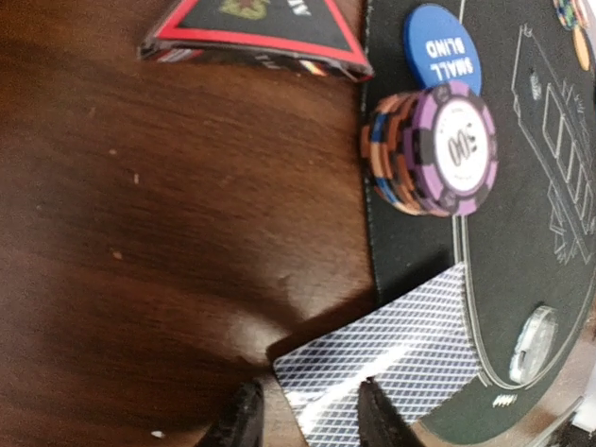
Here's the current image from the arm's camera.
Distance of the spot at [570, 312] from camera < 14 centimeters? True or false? false
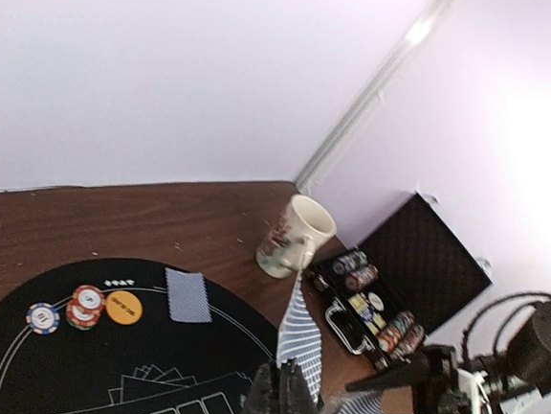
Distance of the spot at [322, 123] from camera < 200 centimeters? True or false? true
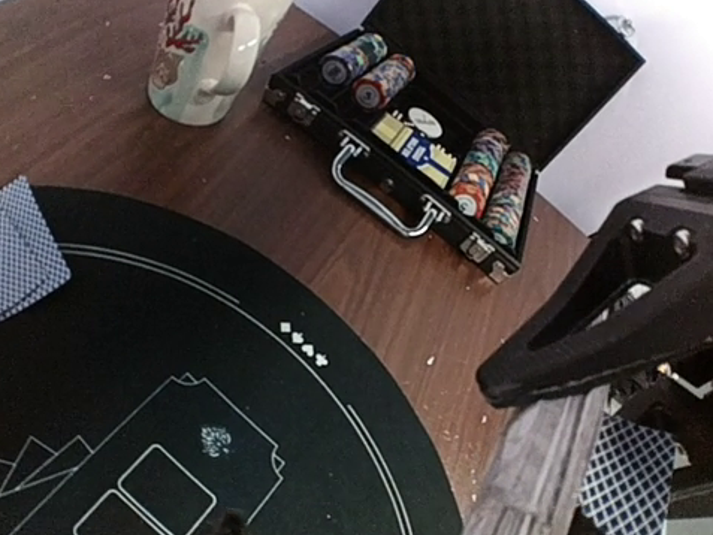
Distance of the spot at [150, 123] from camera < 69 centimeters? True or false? true
